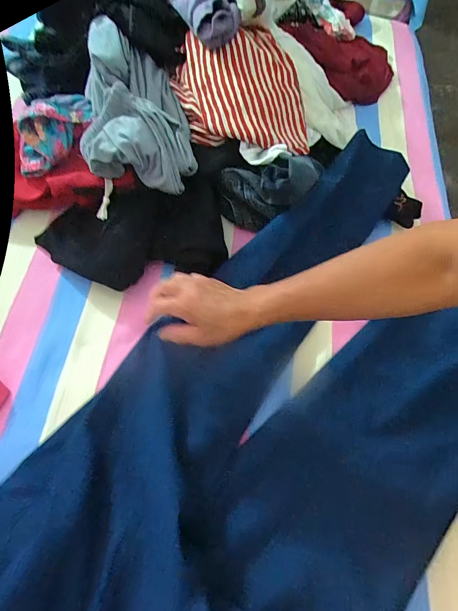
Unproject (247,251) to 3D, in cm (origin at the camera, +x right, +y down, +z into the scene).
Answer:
(2.8, -8.2, 51.0)

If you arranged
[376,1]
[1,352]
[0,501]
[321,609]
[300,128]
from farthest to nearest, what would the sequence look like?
[376,1], [300,128], [1,352], [0,501], [321,609]

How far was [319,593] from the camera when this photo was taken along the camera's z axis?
0.358 metres

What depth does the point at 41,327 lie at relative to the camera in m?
0.515

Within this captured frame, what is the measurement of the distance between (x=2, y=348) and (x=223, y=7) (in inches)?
23.21

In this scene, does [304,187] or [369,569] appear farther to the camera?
[304,187]

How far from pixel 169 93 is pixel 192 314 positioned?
0.406 metres

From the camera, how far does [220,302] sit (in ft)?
1.205

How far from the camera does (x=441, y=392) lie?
46.1cm

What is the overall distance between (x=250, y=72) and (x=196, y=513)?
1.988 feet

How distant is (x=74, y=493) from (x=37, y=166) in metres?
0.499

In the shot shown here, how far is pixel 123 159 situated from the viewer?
0.476 meters

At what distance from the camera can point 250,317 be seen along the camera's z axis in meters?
0.362

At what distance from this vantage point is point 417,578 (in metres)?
0.370

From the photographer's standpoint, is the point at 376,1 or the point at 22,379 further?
the point at 376,1

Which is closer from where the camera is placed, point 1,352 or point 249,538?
point 249,538

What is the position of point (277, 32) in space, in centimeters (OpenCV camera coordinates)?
(8.4, -47.2, 58.3)

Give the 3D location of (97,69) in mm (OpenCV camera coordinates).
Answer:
(-206, -369, 525)

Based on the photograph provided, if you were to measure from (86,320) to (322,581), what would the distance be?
0.440m

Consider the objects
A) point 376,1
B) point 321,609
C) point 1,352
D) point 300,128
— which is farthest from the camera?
point 376,1

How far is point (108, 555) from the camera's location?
1.203ft

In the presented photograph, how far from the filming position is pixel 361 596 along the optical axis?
0.358 meters

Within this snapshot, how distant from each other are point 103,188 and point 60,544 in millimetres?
465
